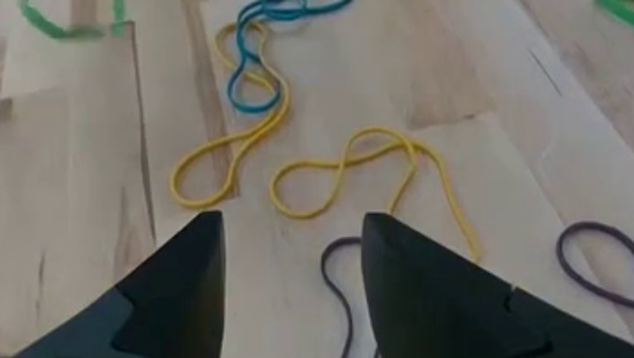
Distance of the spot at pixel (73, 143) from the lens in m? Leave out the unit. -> 0.307
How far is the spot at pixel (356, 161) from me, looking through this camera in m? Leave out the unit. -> 0.288
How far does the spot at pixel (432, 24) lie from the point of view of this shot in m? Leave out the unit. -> 0.339
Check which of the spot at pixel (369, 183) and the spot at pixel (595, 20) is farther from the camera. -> spot at pixel (595, 20)
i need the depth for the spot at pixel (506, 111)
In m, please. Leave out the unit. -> 0.300
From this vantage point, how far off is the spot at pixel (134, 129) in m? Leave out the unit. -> 0.310
